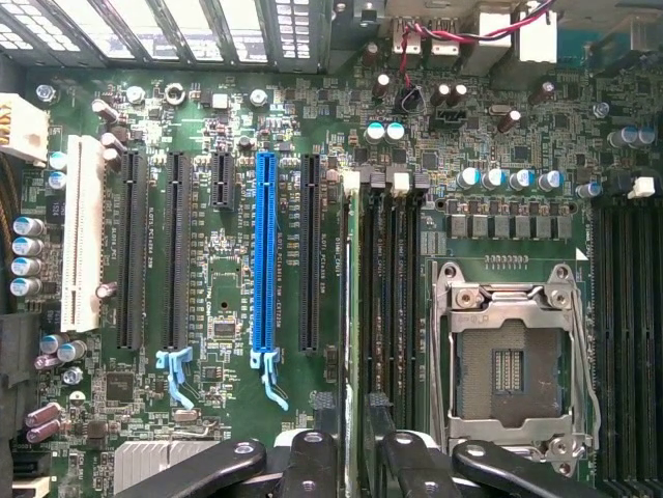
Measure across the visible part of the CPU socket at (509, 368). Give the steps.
Physical size ≈ 7.7 cm
Endpoints: (431, 367), (588, 370)
Size in the image = √((588 − 431)² + (370 − 367)²) = 157 px
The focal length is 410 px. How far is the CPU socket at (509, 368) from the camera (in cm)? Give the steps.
Distance = focal length × physical size ÷ size in the image = 410 × 7.7 ÷ 157 = 20.1 cm
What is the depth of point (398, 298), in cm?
19.3
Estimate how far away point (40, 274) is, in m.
0.19
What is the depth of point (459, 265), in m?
0.20
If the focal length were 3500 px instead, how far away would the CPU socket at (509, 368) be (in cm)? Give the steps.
Distance = focal length × physical size ÷ size in the image = 3500 × 7.7 ÷ 157 = 171.7 cm
